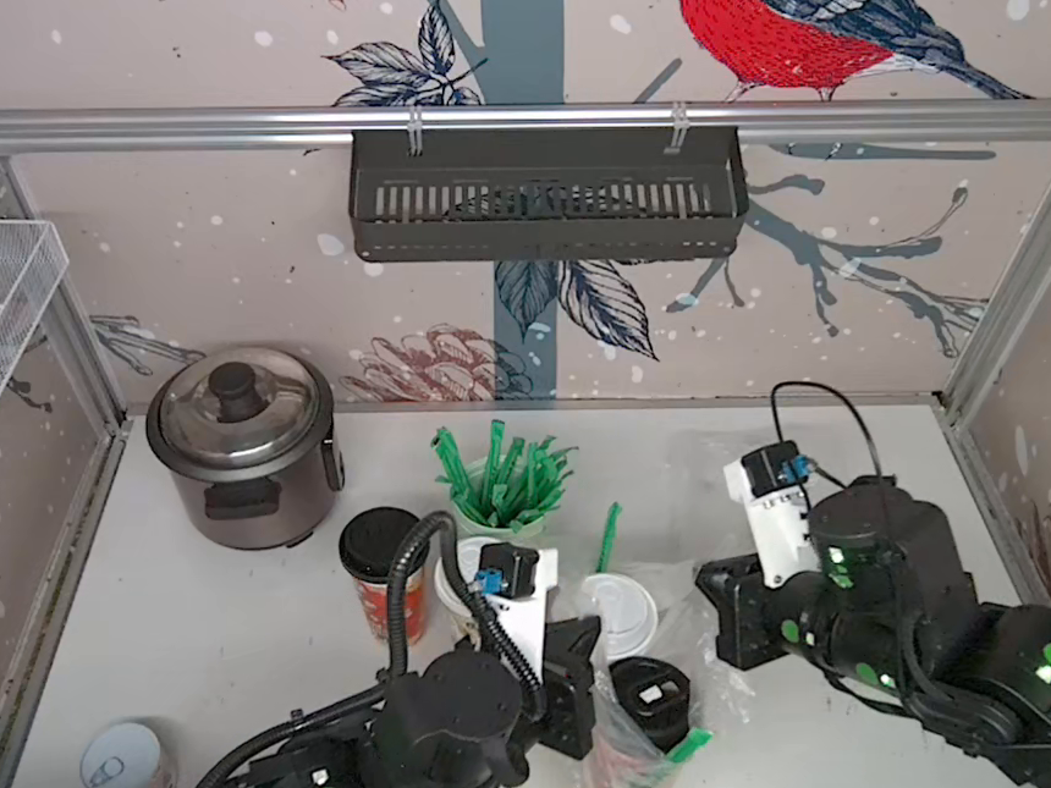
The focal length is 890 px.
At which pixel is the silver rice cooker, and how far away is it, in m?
(248, 451), 0.939 m
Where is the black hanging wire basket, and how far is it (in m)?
(563, 193), 1.081 m
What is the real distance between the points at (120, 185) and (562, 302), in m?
0.552
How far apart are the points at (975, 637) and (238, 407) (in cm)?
74.1
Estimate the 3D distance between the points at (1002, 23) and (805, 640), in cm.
72.1
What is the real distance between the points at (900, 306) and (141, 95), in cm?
95.1
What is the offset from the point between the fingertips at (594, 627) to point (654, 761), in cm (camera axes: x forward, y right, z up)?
-0.7, 4.4, -9.9
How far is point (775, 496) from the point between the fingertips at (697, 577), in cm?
13.5
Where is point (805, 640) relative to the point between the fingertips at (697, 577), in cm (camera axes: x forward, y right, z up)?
-13.3, 3.8, -2.6
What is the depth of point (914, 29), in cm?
90.5
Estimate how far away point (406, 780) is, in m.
0.489
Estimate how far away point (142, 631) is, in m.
1.025
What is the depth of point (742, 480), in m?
0.609
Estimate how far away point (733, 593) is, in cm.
58.7
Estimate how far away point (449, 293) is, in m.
1.153
